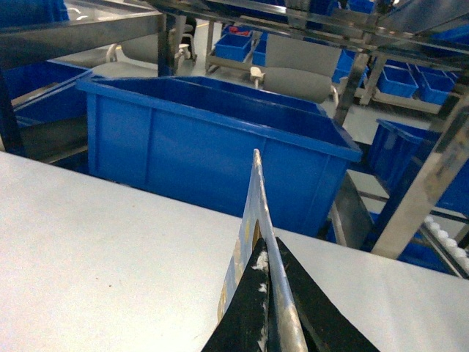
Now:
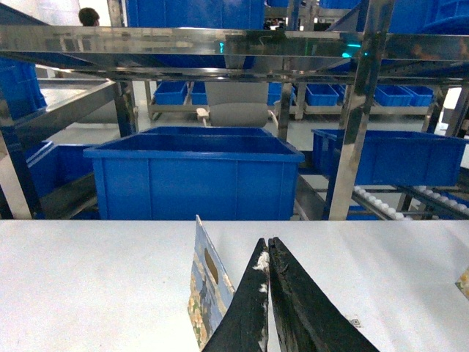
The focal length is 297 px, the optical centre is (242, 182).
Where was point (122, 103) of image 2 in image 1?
[164, 42]
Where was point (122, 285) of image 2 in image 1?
[57, 274]
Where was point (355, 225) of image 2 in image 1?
[409, 273]
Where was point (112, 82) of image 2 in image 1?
[157, 12]
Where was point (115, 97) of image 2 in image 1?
[158, 33]
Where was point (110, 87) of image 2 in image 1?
[153, 18]
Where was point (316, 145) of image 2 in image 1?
[377, 139]
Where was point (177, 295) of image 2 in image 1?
[120, 312]
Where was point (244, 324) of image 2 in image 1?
on the gripper
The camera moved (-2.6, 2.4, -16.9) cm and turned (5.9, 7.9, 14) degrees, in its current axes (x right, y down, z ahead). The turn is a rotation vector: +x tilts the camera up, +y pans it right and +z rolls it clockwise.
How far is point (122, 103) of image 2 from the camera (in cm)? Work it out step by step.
In image 1: (164, 42)
Lens distortion: small
With the camera's turn undone = (164, 42) rotated by (-5.9, -7.9, -14) degrees = (94, 99)
Parallax in x = 94 - 122 = -28 px
Pixels from centre = 94 - 242 = -148 px
Depth = (focal length * move right - pixels from centre * move ahead) / parallax = (297 * (-2.6) - (-148) * (-16.9)) / (-28) = (-772.2 - 2501.2) / (-28) = -3273.4 / (-28) = 116.9 cm
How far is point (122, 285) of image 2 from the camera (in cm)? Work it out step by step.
In image 1: (57, 274)
Lens distortion: small
With the camera's turn undone = (57, 274) rotated by (-5.9, -7.9, -14) degrees = (21, 375)
Parallax in x = 21 - 122 = -101 px
Pixels from centre = 21 - 242 = -221 px
Depth = (focal length * move right - pixels from centre * move ahead) / parallax = (297 * (-2.6) - (-221) * (-16.9)) / (-101) = (-772.2 - 3734.9) / (-101) = -4507.1 / (-101) = 44.6 cm
